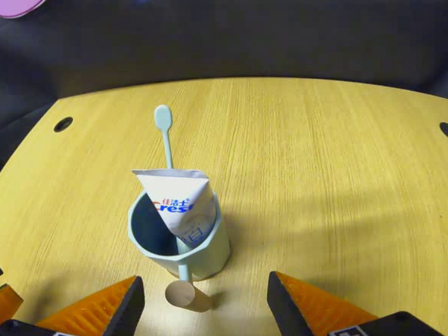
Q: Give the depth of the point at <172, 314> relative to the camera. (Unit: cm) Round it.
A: 20 centimetres.
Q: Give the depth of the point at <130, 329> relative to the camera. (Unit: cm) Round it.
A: 9 centimetres.
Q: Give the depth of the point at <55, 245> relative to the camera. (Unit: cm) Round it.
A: 25 centimetres.
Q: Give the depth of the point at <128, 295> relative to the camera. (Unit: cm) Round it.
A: 11 centimetres.
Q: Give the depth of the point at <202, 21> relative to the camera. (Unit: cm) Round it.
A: 36 centimetres.
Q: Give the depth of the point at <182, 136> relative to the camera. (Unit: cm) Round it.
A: 36 centimetres.
